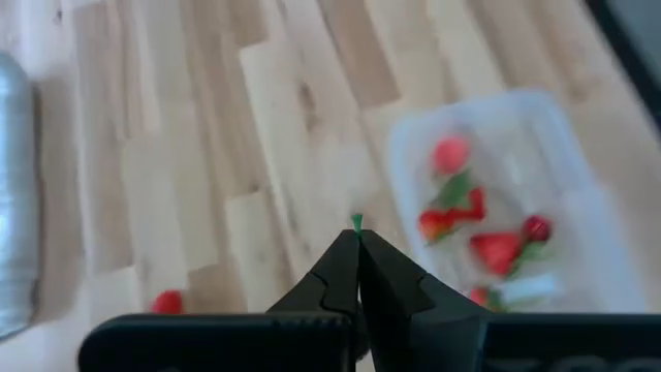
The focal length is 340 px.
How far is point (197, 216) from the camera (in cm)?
29.2
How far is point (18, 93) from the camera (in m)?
0.31
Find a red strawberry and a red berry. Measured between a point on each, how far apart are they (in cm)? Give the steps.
Red strawberry: at (497, 246), depth ≈ 24.7 cm
Red berry: at (535, 230), depth ≈ 24.4 cm
Gap across the image ≈ 2.9 cm
Depth gap = 24.7 - 24.4 = 0.3 cm
Distance = √(gap across the image² + depth gap²) = √(2.9² + 0.3²) = 2.9 cm
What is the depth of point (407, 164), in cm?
28.5
